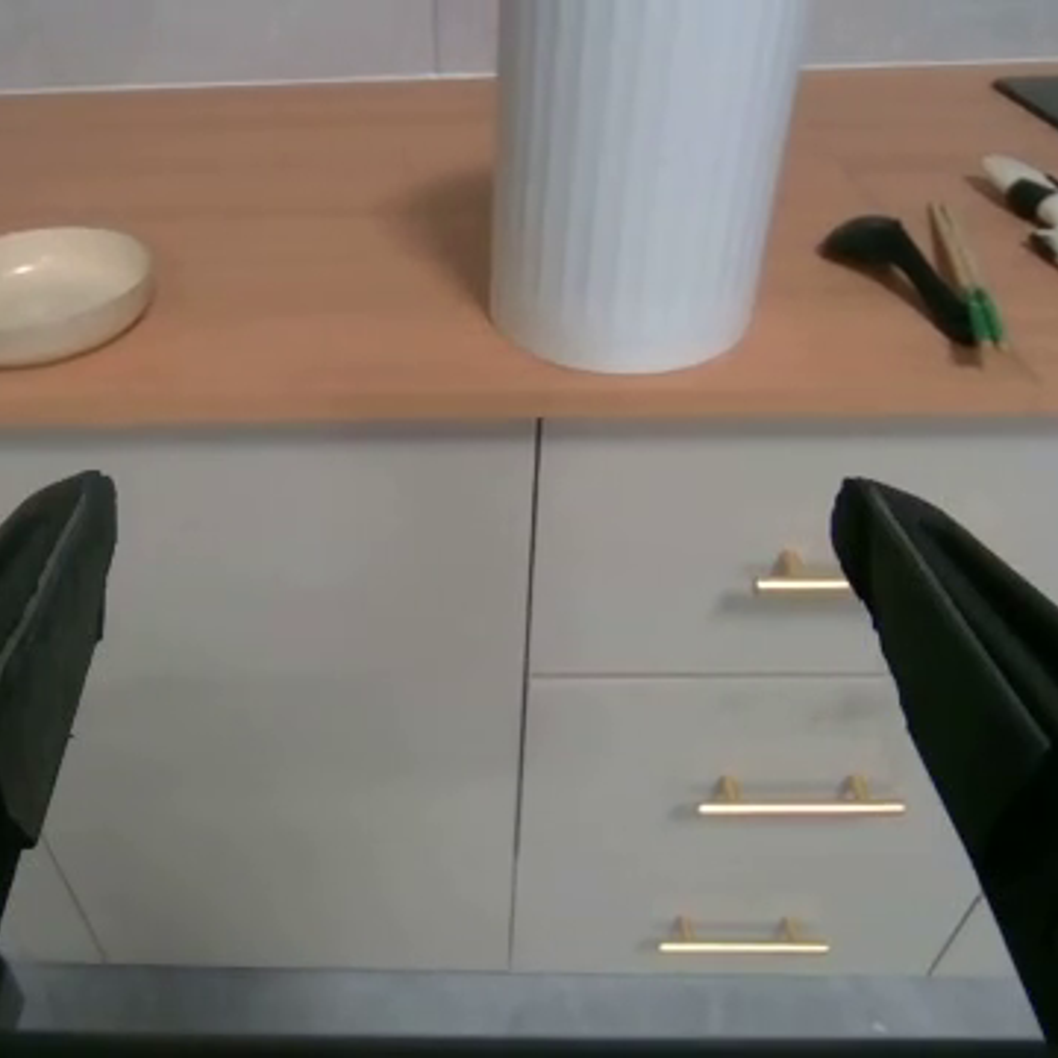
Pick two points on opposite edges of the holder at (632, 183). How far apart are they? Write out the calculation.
True size ≈ 13.1 cm
Edges: (496, 179), (778, 189)
Apparent size = √((778 − 496)² + (189 − 179)²) = 282 px
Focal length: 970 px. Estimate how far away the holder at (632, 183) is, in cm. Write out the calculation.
Depth = focal length × true size ÷ apparent size = 970 × 13.1 ÷ 282 = 45.1 cm
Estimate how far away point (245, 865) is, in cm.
81.1
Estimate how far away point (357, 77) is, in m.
0.931
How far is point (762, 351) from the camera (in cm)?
49.7
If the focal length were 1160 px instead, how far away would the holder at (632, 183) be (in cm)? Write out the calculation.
Depth = focal length × true size ÷ apparent size = 1160 × 13.1 ÷ 282 = 53.9 cm
